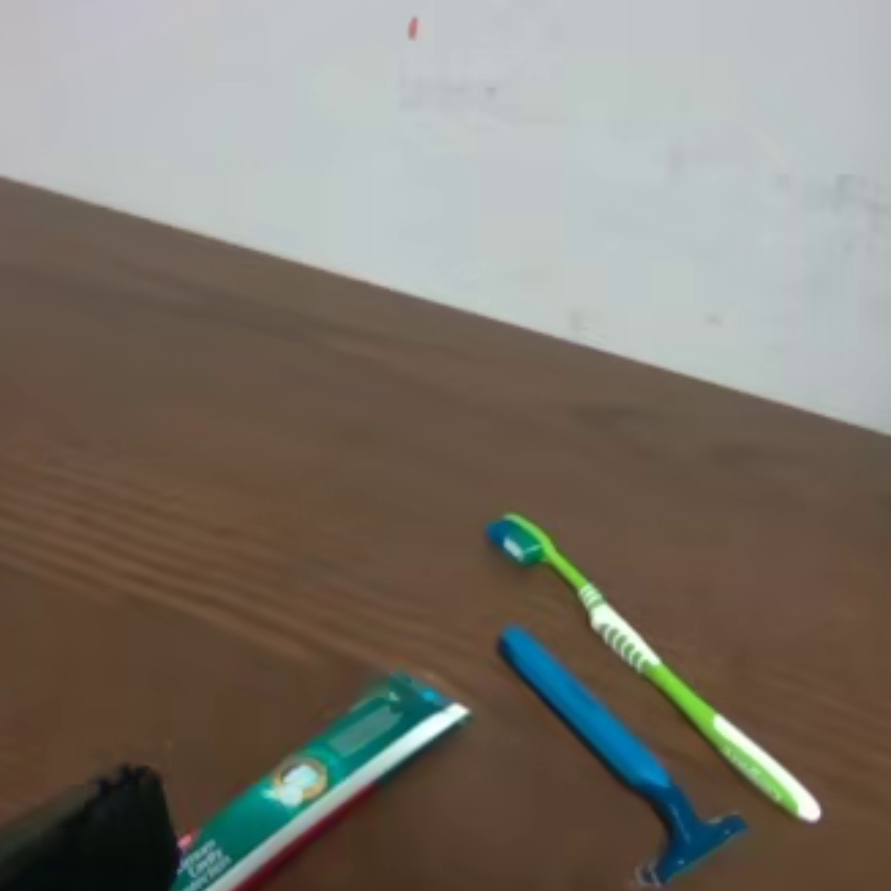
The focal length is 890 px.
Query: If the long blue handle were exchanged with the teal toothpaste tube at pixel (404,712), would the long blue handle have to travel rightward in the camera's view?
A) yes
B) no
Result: B
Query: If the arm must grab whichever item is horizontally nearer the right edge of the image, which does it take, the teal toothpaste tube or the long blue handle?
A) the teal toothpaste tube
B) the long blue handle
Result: B
